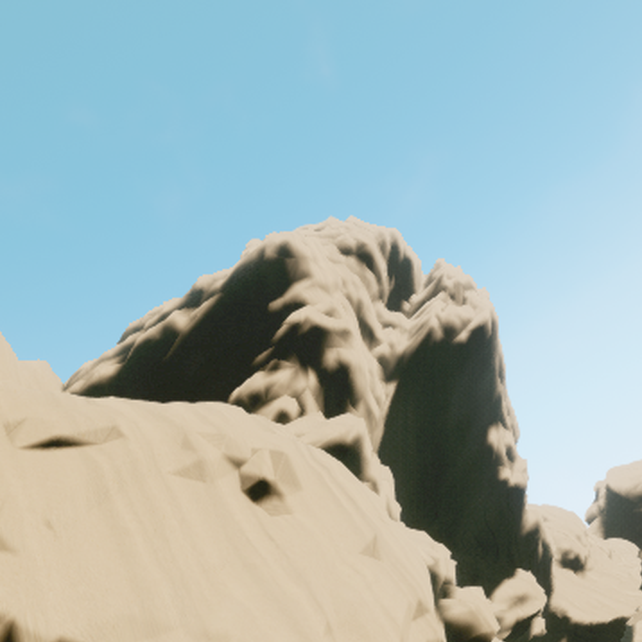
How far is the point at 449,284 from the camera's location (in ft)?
136

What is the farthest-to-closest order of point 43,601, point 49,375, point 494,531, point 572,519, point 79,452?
point 572,519 > point 494,531 > point 49,375 > point 79,452 > point 43,601

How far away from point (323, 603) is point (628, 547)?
64265 mm

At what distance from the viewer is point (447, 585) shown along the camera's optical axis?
70.1ft

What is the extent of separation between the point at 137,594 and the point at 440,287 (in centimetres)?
3528

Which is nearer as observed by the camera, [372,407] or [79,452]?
[79,452]

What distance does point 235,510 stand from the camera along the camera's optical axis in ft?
40.4

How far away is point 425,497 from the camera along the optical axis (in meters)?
36.4

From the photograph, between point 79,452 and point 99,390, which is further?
point 99,390

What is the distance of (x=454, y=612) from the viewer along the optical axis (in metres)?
20.6

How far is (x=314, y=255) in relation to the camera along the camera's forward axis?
35.1m

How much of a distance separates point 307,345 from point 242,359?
11.1 ft

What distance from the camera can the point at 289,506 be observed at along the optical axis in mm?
13093

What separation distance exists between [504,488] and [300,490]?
32308 millimetres

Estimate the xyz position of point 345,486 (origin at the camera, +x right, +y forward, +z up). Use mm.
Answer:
(684, 14602, -4307)

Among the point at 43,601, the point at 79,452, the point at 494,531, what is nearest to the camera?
the point at 43,601

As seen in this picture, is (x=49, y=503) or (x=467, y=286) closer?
(x=49, y=503)

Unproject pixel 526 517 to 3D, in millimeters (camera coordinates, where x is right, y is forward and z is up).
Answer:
(15923, 42373, -15223)

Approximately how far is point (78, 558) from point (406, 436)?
28224 mm

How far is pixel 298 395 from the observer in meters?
27.8

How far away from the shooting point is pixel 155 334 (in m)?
31.8

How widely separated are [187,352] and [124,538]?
68.9 ft

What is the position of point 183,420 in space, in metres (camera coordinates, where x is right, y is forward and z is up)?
(-3.20, 14.01, -2.43)
